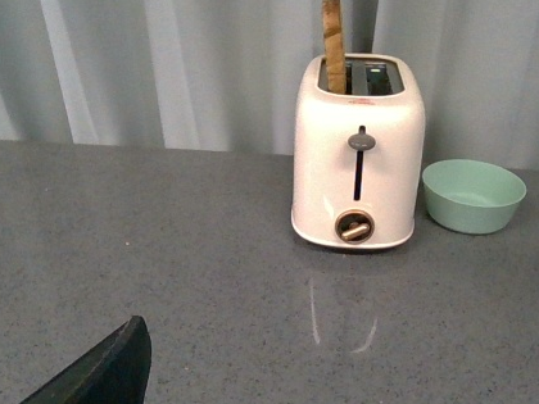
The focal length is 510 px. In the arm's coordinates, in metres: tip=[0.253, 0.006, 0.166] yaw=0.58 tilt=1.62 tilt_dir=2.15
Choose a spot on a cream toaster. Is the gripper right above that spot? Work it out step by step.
Cream toaster: pixel (359, 139)
Where the gripper would land: below the image
Error right in the image ≈ 0.045 m
Error up in the image ≈ 0.368 m
Image right, in the arm's axes = (cos(yaw), sin(yaw)) = (cos(0.58), sin(0.58)) = (0.836, 0.548)
Image up, in the arm's axes = (-sin(yaw), cos(yaw)) = (-0.548, 0.836)
Move = error right × image right + error up × image up = 0.045 × (0.836, 0.548) + 0.368 × (-0.548, 0.836) = (-0.164, 0.332) m
Target = tip + move = (0.253, 0.006) + (-0.164, 0.332) = (0.089, 0.338) m
Distance to move = √((-0.164)² + 0.332²) = 0.370 m
Lined up (within 0.02 m)? 0.370 ≥ 0.02, so no
